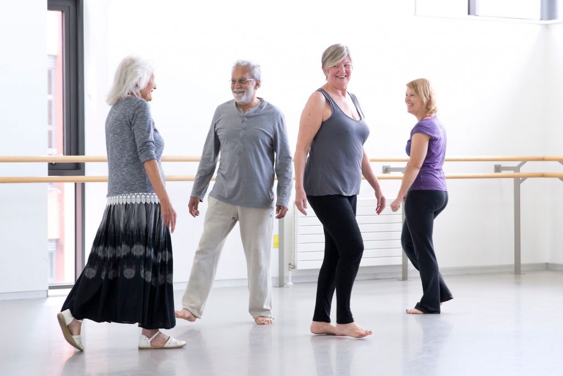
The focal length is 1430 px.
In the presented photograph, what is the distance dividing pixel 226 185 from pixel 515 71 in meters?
5.17

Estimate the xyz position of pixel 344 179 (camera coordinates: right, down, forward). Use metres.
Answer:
(0.27, -0.04, 6.25)

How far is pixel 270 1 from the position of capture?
388 inches

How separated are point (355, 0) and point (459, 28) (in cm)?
114

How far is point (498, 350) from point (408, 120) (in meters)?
4.94

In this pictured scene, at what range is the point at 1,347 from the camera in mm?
6106

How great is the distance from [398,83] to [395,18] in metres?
0.48

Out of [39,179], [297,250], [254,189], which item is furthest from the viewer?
[297,250]

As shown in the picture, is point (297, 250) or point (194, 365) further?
point (297, 250)

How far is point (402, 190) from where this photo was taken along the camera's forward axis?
7289 mm

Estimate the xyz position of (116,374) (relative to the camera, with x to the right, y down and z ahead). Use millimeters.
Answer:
(-598, 677, 5209)

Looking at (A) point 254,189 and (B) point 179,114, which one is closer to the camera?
(A) point 254,189

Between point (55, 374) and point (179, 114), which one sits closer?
point (55, 374)

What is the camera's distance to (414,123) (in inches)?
425

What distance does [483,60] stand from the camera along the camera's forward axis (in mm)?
11265

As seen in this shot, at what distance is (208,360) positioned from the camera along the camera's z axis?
18.5 feet

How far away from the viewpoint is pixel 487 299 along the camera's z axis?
862cm

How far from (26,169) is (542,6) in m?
5.28

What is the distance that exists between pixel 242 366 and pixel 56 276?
5302 mm

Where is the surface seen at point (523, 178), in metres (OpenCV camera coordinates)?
(1.84, -0.08, 10.91)

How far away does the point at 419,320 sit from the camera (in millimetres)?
7258

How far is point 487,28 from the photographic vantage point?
11295 mm

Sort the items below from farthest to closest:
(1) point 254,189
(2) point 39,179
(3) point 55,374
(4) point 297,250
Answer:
(4) point 297,250 → (2) point 39,179 → (1) point 254,189 → (3) point 55,374
